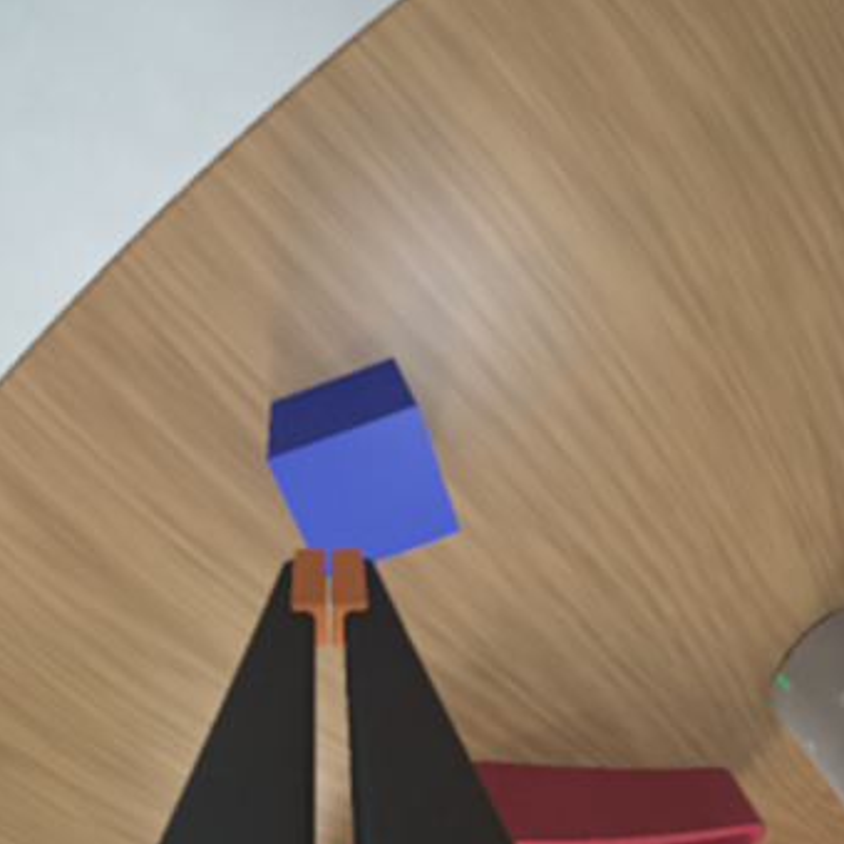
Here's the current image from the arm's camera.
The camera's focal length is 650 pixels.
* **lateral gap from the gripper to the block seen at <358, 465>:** Right: 0.3 in
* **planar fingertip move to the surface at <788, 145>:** Right: 5.6 in / up: 3.4 in
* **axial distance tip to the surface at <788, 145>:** 2.7 in
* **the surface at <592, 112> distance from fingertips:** 5.1 in
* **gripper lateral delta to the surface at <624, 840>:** Right: 4.6 in
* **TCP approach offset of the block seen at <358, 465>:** 1.1 in
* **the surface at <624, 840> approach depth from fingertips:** 1.0 in
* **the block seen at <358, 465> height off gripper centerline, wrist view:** Up: 0.3 in
